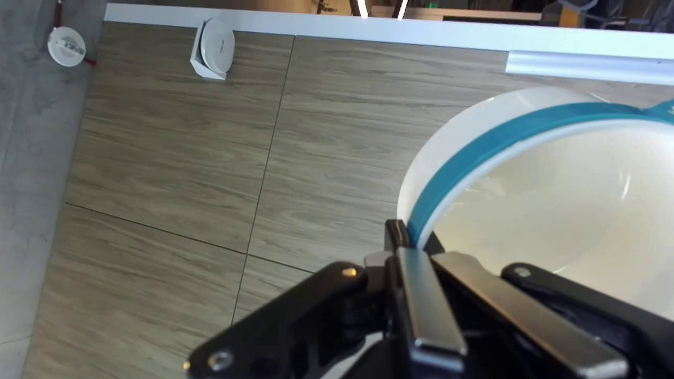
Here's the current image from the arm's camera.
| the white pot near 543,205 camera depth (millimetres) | 189 |
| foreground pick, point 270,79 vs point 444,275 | point 444,275 |
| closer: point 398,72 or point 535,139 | point 535,139 |
